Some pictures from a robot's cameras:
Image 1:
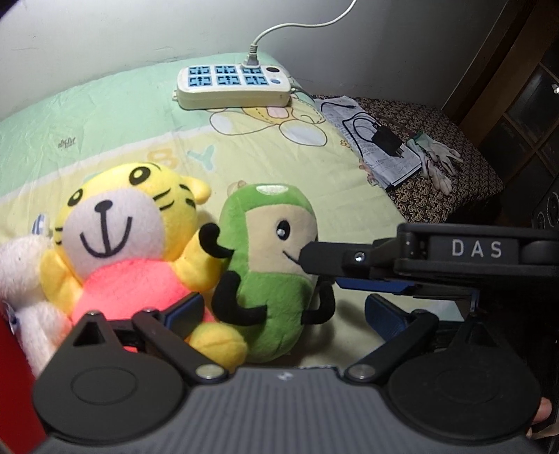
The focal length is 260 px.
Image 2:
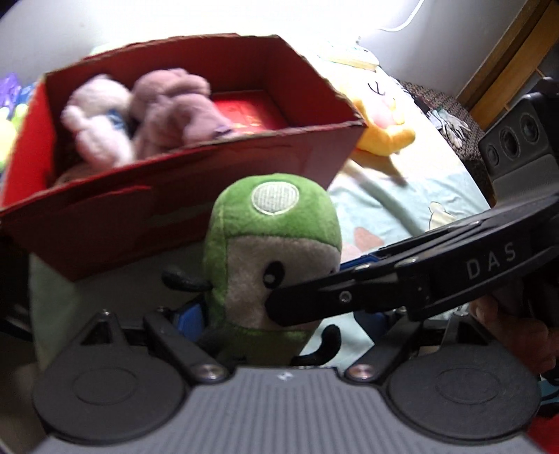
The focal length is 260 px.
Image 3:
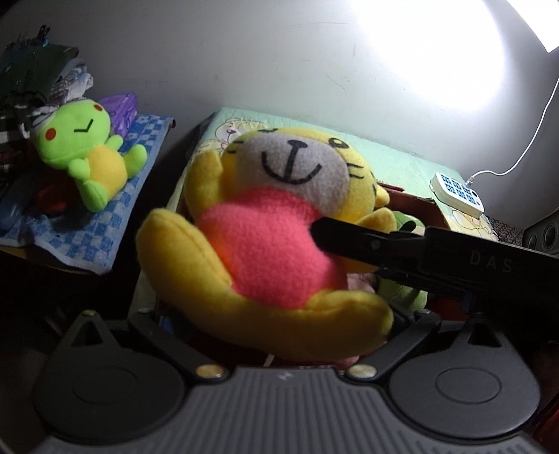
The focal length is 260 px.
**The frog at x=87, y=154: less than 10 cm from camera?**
no

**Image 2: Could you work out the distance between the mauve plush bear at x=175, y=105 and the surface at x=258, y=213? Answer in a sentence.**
The segment joining the mauve plush bear at x=175, y=105 and the surface at x=258, y=213 has a length of 15.3 cm.

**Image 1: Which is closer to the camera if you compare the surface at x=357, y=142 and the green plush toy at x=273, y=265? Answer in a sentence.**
Of the surface at x=357, y=142 and the green plush toy at x=273, y=265, the lower depth value goes to the green plush toy at x=273, y=265.

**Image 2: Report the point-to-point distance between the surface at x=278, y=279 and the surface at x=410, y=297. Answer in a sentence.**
A straight line from the surface at x=278, y=279 to the surface at x=410, y=297 would be 6.0 cm long.

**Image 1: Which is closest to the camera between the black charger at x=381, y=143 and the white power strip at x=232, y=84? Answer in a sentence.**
Of the black charger at x=381, y=143 and the white power strip at x=232, y=84, the one in front from the camera's view is the white power strip.

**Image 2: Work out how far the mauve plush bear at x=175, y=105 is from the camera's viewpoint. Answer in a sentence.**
The distance between the lens and the mauve plush bear at x=175, y=105 is 19.3 cm.

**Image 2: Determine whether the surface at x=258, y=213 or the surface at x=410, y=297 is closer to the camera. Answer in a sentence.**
Of the surface at x=410, y=297 and the surface at x=258, y=213, the one nearer the lens is the surface at x=410, y=297.

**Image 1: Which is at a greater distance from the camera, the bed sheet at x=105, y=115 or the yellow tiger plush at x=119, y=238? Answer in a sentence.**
Comparing the bed sheet at x=105, y=115 with the yellow tiger plush at x=119, y=238, the object at greater depth is the bed sheet.

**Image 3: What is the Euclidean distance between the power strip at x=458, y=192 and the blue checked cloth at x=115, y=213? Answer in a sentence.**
The power strip at x=458, y=192 and the blue checked cloth at x=115, y=213 sit about 73.6 cm from each other.

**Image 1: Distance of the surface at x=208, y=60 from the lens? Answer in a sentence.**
The surface at x=208, y=60 appears at a camera distance of 41.1 cm.

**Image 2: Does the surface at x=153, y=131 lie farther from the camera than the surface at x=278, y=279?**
yes

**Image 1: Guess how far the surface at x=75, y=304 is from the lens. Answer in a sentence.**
From where the picture was taken, the surface at x=75, y=304 is about 11.7 cm away.

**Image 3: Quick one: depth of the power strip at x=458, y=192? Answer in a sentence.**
The camera is separated from the power strip at x=458, y=192 by 56.1 cm.

